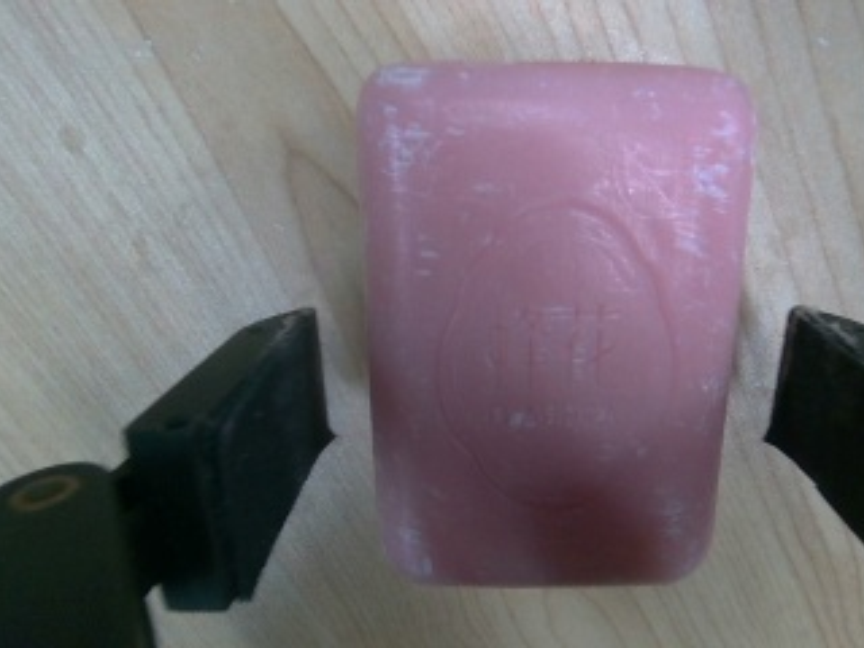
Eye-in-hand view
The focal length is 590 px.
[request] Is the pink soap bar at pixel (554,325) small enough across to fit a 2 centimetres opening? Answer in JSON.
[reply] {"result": false}
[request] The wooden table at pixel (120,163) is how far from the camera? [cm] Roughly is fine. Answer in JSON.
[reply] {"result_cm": 10}
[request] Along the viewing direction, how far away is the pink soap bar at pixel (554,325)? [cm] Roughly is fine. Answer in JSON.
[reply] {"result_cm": 8}
